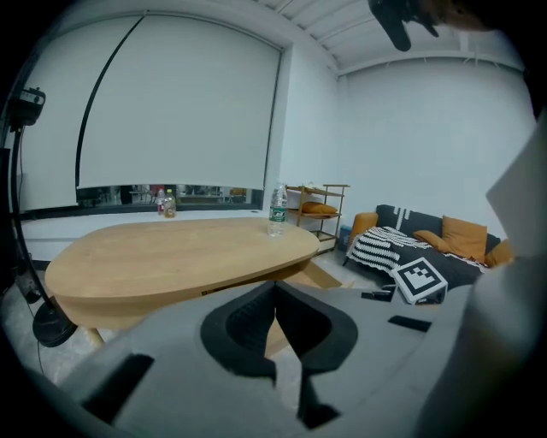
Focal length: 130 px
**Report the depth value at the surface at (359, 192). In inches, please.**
61.5 inches

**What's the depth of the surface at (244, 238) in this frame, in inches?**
18.9 inches

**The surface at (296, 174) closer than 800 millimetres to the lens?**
No

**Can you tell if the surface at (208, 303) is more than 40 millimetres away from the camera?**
Yes

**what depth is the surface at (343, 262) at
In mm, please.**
1281 millimetres

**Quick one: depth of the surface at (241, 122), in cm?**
106.2 centimetres

